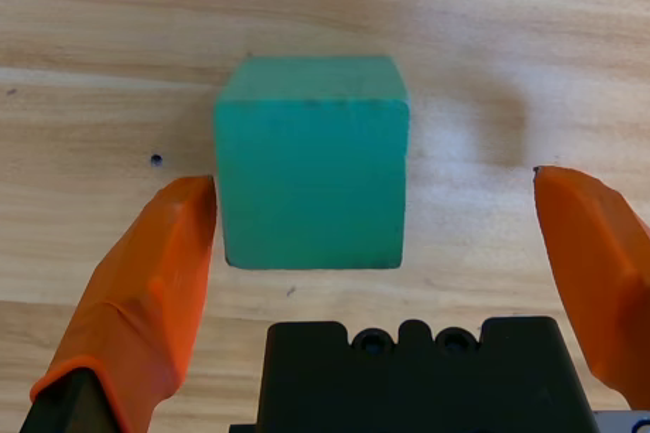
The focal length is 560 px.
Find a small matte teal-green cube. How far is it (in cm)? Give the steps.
Position in the image: (310, 128)
Opposite edges: (218, 162), (406, 162)
Size in the image = 406 − 218 = 188 px
Actual size ≈ 3.9 cm
Distance = focal length × actual size / size in the image = 560 × 3.9 / 188 = 11.6 cm
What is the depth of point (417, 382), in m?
0.071
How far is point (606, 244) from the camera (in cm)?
10.3
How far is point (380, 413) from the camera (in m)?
0.067
